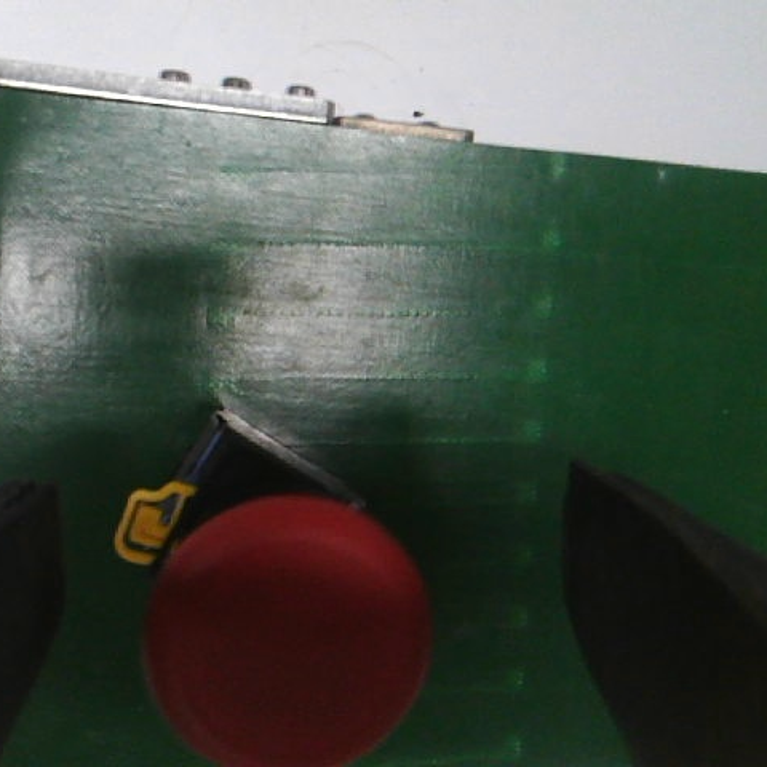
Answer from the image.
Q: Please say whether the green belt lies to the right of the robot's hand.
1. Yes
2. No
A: 1.
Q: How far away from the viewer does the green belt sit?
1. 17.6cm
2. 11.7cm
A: 1.
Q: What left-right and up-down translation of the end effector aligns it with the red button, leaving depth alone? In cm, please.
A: 0.3cm left / 1.2cm down
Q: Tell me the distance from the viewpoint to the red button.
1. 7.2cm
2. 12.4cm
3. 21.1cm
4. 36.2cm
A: 2.
